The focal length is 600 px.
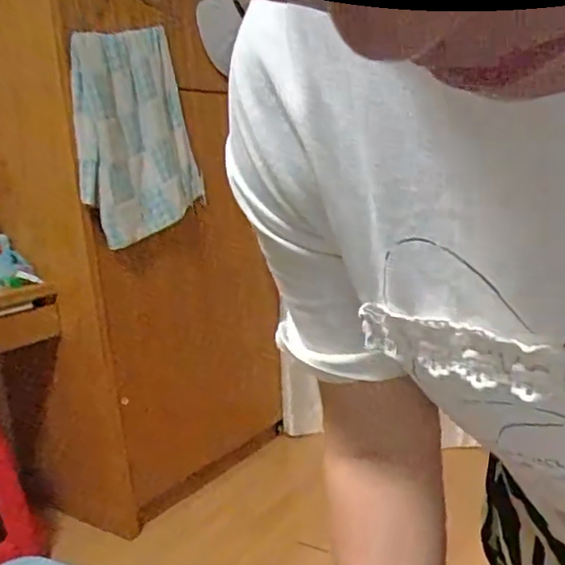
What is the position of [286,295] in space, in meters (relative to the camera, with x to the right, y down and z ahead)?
(0.003, 0.008, 0.350)

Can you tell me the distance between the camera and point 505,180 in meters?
0.228

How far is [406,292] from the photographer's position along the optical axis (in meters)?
0.285

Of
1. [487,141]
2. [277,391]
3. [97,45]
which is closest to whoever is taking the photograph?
[487,141]

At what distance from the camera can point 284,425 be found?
2.440 m

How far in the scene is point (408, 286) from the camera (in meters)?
0.282

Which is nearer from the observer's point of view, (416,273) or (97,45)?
(416,273)

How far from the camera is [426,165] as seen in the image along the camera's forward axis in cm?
25.3

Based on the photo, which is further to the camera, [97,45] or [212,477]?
[212,477]

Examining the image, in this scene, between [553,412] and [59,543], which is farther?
[59,543]

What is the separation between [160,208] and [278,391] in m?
1.051

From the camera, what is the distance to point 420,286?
0.911ft

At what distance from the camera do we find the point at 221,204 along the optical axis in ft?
6.934

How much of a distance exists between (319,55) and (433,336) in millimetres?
139

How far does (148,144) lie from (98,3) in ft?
1.225

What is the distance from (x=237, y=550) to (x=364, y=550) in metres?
1.648

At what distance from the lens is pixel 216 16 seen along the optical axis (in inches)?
76.53

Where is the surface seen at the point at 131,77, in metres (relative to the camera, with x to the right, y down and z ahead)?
(-0.413, -0.560, 1.644)

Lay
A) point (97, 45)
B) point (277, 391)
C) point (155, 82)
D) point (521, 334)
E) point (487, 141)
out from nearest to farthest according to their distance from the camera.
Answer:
1. point (487, 141)
2. point (521, 334)
3. point (97, 45)
4. point (155, 82)
5. point (277, 391)

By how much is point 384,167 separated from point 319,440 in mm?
2239

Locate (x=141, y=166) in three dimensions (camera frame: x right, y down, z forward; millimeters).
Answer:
(-396, -326, 1683)

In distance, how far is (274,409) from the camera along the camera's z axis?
248.1cm

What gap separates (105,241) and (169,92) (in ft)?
1.608
